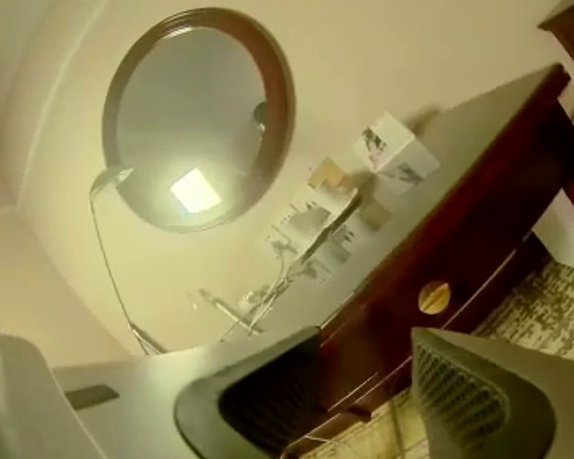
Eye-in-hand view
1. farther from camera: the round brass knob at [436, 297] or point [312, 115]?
Probably point [312, 115].
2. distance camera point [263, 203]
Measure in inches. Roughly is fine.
33 inches from the camera.
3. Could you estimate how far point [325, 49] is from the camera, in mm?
It's roughly 657 millimetres from the lens.
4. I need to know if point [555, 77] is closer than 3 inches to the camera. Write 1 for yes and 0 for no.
0
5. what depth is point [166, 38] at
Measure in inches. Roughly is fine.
Roughly 31 inches.
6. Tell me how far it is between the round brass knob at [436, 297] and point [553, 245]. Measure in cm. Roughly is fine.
My estimate is 78 centimetres.
